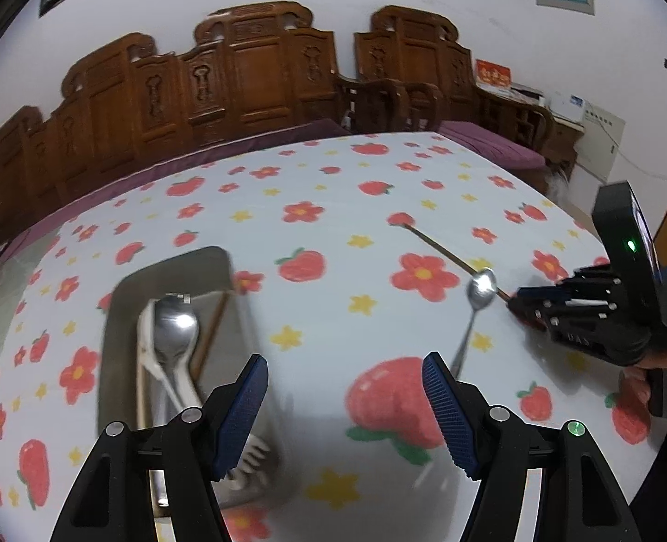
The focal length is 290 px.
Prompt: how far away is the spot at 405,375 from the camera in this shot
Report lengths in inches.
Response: That's 7.9 in.

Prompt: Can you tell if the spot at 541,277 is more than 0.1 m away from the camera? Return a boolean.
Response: true

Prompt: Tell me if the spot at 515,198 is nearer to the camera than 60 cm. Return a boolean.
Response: true

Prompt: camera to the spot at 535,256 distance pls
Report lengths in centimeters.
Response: Around 29.9 cm.

